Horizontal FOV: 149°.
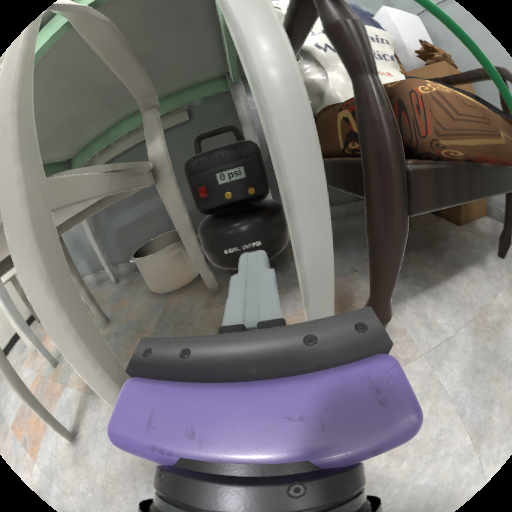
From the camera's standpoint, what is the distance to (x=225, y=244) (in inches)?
20.26

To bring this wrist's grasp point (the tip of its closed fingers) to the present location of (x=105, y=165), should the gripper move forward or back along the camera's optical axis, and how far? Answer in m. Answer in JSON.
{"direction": "forward", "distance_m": 0.041}

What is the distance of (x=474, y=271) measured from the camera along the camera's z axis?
0.31 meters

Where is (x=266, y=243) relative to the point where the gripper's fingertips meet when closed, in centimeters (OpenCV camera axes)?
(2.8, -4.2, 37.1)

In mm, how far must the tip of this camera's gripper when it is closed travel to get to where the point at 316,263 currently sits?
71

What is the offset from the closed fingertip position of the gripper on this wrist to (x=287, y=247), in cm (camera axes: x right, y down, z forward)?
(12.2, -4.2, 59.8)

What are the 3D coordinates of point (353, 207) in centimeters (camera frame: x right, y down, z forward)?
(48.0, -23.9, 86.0)

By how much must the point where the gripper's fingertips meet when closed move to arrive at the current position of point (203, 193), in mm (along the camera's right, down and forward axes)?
(-130, -163, 301)

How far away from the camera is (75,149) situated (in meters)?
0.53

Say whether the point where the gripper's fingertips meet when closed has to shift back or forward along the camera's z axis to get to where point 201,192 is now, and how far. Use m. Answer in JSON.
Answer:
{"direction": "forward", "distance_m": 0.308}

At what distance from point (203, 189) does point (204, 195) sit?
1.9 cm

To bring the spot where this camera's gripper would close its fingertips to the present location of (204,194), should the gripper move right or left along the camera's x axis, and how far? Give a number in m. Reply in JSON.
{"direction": "left", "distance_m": 0.128}

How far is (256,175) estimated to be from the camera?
46.2cm

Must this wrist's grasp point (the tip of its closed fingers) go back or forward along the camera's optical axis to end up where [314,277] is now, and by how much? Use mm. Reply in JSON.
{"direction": "forward", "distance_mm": 44}

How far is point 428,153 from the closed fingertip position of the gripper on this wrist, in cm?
25.9

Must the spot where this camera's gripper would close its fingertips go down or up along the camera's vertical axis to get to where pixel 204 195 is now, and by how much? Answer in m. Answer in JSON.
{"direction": "up", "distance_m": 0.159}

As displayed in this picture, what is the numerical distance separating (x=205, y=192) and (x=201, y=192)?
0.034 feet

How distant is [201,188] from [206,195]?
0.02 m

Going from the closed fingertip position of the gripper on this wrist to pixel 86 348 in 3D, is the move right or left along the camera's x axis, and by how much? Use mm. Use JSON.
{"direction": "left", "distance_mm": 135}

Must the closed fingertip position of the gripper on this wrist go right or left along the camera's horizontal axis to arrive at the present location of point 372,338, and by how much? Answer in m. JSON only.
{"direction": "right", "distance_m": 0.036}
